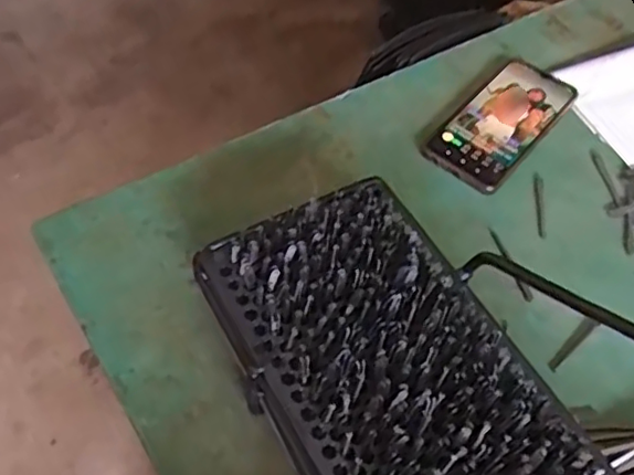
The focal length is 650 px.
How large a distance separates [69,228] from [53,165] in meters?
0.928

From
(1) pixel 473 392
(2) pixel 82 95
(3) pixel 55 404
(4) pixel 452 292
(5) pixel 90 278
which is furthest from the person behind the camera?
(2) pixel 82 95

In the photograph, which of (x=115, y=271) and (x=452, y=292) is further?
(x=115, y=271)

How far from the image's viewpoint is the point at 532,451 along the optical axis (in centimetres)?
34.4

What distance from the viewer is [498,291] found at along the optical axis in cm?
49.9

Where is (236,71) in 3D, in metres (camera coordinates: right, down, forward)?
(-0.179, -0.372, 1.462)

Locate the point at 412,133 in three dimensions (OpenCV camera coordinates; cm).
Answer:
(8.7, -9.5, 59.3)

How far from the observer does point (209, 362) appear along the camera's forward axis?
0.446m

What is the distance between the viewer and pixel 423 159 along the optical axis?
1.891 feet

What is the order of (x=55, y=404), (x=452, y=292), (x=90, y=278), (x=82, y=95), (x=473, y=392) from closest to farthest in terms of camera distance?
(x=473, y=392), (x=452, y=292), (x=90, y=278), (x=55, y=404), (x=82, y=95)

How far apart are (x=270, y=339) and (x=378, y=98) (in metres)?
0.306

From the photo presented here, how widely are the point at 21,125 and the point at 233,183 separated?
0.968 meters

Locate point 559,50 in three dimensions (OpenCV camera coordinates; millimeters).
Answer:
(253, -196, 683)

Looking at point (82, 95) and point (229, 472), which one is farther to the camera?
point (82, 95)

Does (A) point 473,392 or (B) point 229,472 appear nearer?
(A) point 473,392

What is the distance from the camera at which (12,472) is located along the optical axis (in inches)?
38.58

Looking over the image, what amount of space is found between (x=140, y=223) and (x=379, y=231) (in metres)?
0.199

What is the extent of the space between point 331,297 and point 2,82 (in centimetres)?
126.4

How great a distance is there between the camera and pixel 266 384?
37.6 cm

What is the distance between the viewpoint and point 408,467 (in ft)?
1.135

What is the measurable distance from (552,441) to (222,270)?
0.216m

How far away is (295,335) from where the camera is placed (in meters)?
0.385

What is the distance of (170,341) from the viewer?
450mm
